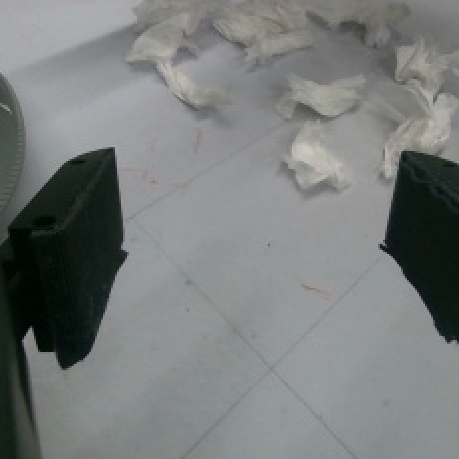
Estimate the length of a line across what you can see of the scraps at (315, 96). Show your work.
Real size ~ 5.0 cm
Opposite edges: (283, 96), (360, 96)
Size in the image = 360 - 283 = 77 px
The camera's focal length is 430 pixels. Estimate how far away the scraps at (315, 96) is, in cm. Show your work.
Distance = focal length * real size / size in the image = 430 * 5.0 / 77 = 27.9 cm
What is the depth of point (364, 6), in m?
0.330
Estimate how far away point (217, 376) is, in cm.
16.7
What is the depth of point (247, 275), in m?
0.195
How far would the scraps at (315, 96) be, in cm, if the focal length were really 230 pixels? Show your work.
Distance = focal length * real size / size in the image = 230 * 5.0 / 77 = 14.9 cm
